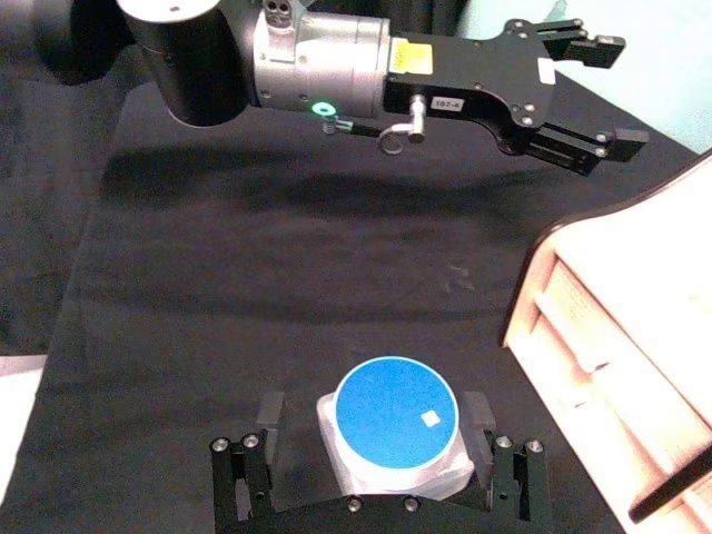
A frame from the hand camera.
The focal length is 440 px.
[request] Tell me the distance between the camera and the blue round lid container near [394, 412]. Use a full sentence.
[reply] Seen from the camera, the blue round lid container near [394, 412] lies at a depth of 18.7 cm.
